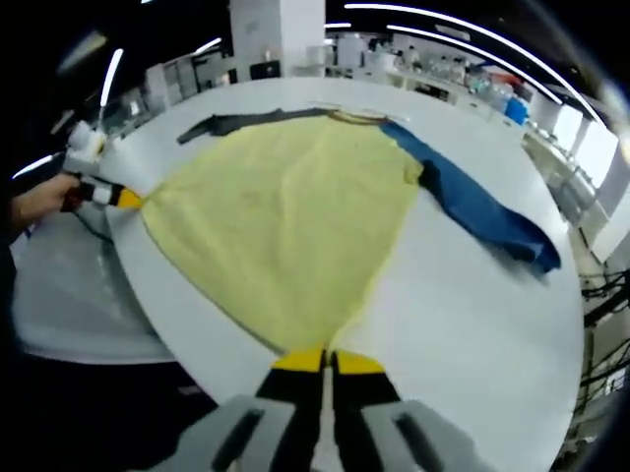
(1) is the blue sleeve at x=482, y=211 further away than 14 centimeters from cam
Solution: Yes.
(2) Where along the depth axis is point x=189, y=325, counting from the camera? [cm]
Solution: 14.1 centimeters.
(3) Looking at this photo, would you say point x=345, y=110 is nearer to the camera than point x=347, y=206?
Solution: No.
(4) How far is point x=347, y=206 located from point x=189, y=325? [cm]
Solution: 19.0 centimeters.
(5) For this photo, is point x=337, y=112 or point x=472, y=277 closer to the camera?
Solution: Point x=472, y=277.
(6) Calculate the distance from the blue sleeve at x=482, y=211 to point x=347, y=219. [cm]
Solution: 19.0 centimeters.
